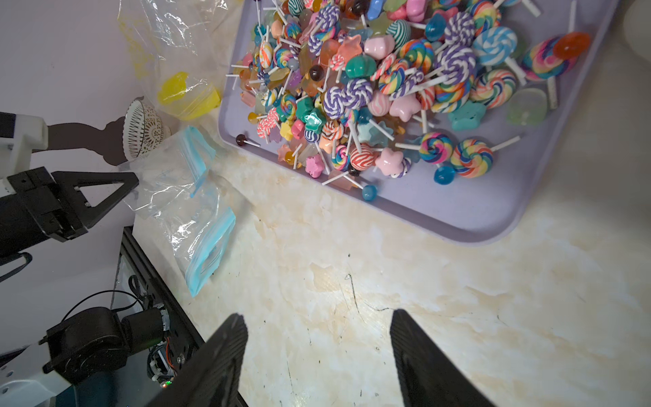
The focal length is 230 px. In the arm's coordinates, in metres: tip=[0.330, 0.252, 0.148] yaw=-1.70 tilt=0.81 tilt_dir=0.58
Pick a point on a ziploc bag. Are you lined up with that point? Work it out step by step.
Ziploc bag: at (170, 171)
Going straight down, the gripper lands at: (404, 273)
Error right in the picture: about -0.344 m
Error up in the picture: about 0.118 m
Picture right, in the arm's axes = (cos(yaw), sin(yaw)) = (cos(-1.70), sin(-1.70)) = (-0.129, -0.992)
Picture up, in the arm's axes = (-sin(yaw), cos(yaw)) = (0.992, -0.129)
Move = error right * picture right + error up * picture up = -0.344 * (-0.129, -0.992) + 0.118 * (0.992, -0.129) = (0.161, 0.326) m
Goal = tip + move = (0.330, 0.252) + (0.161, 0.326) = (0.491, 0.578) m
Distance to move = sqrt(0.161^2 + 0.326^2) = 0.364 m
Lined up (within 0.02 m)? 0.364 >= 0.02, so no
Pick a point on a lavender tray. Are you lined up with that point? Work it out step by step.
Lavender tray: at (471, 211)
Going straight down, the gripper lands at: (404, 273)
Error right in the picture: about 0.054 m
Error up in the picture: about 0.051 m
Picture right, in the arm's axes = (cos(yaw), sin(yaw)) = (cos(-1.70), sin(-1.70)) = (-0.129, -0.992)
Picture up, in the arm's axes = (-sin(yaw), cos(yaw)) = (0.992, -0.129)
Move = error right * picture right + error up * picture up = 0.054 * (-0.129, -0.992) + 0.051 * (0.992, -0.129) = (0.044, -0.060) m
Goal = tip + move = (0.330, 0.252) + (0.044, -0.060) = (0.374, 0.192) m
Distance to move = sqrt(0.044^2 + (-0.060)^2) = 0.074 m
Lined up (within 0.02 m)? 0.074 >= 0.02, so no
